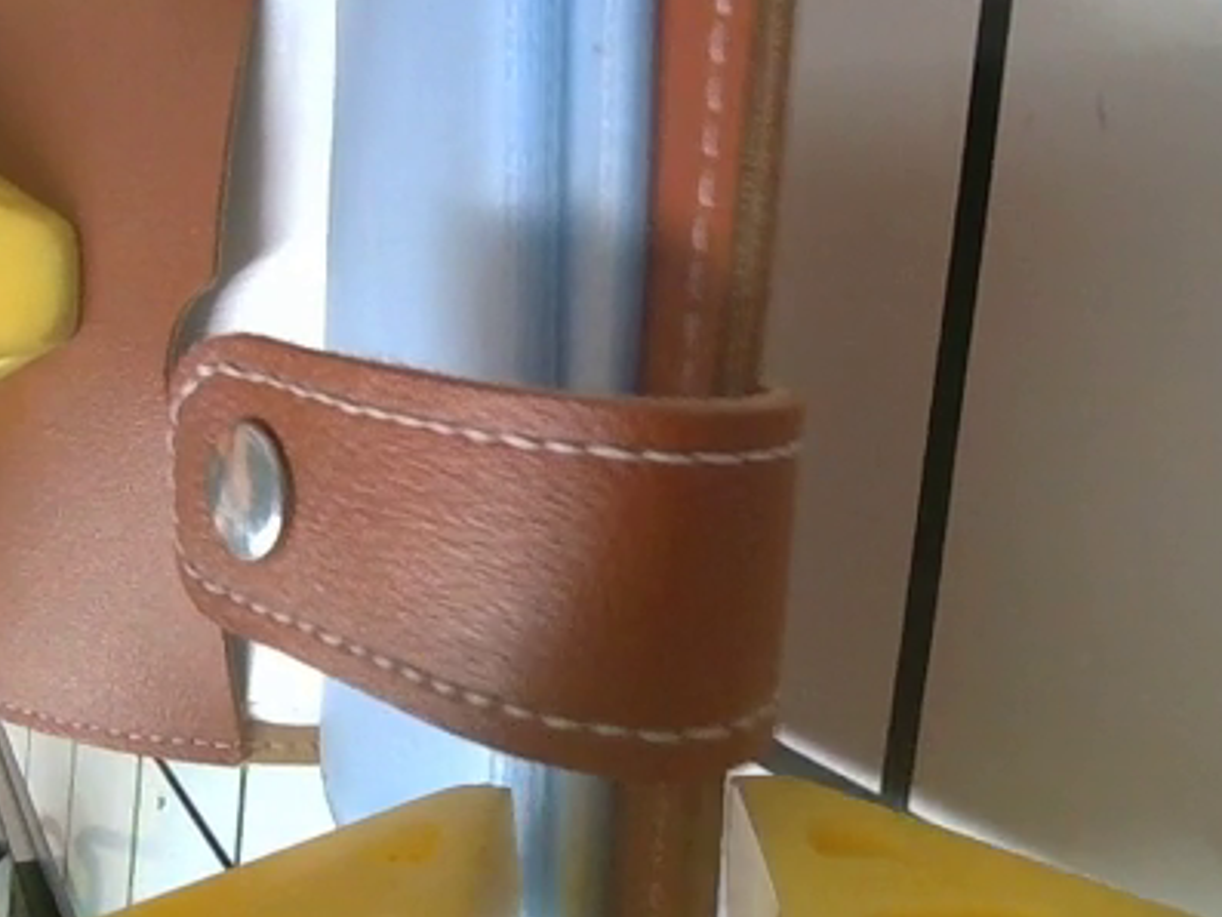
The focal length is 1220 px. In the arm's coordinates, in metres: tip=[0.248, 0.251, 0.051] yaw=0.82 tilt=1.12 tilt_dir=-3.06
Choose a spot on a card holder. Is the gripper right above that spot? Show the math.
Card holder: at (509, 540)
Spot straight below the gripper: (623, 843)
Error right in the image: about 0.019 m, ignoring height (the point only appears left of the landing spot because of the viewpoint)
Error up in the image: about 0.022 m
Image right, in the arm's axes = (cos(yaw), sin(yaw)) = (cos(0.82), sin(0.82)) = (0.682, 0.731)
Image up, in the arm's axes = (-sin(yaw), cos(yaw)) = (-0.731, 0.682)
Move = error right * image right + error up * image up = 0.019 * (0.682, 0.731) + 0.022 * (-0.731, 0.682) = (-0.003, 0.029) m
Target = tip + move = (0.248, 0.251) + (-0.003, 0.029) = (0.245, 0.280) m
Distance to move = sqrt((-0.003)^2 + 0.029^2) = 0.029 m
Lined up (within 0.02 m)? 0.029 >= 0.02, so no
